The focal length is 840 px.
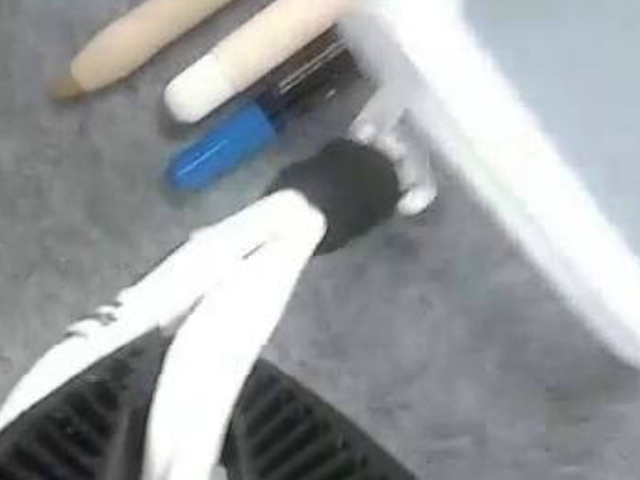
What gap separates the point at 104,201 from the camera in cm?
19.9

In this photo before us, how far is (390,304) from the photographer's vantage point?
218 millimetres

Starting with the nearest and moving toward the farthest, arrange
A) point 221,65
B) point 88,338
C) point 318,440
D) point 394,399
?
point 318,440, point 88,338, point 221,65, point 394,399

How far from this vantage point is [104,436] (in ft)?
0.35

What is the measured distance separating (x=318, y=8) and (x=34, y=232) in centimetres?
8.5

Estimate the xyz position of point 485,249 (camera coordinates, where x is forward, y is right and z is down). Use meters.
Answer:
(0.219, 0.042, 0.002)

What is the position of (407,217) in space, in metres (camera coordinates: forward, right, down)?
(0.213, 0.022, -0.006)

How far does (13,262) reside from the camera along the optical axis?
19.8cm

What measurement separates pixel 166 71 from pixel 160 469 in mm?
107

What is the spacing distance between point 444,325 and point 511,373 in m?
0.02

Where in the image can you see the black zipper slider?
(351,191)

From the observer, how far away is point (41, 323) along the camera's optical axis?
0.20 metres

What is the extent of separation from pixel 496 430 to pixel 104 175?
124 millimetres

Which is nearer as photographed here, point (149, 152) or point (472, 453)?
point (149, 152)

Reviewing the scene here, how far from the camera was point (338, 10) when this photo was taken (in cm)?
19.1

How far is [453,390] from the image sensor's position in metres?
0.23

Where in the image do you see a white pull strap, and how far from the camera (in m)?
[214,293], 0.135 m

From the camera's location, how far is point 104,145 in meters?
0.20

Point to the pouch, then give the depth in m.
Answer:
(639, 89), 0.215 m

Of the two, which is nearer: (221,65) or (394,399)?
(221,65)
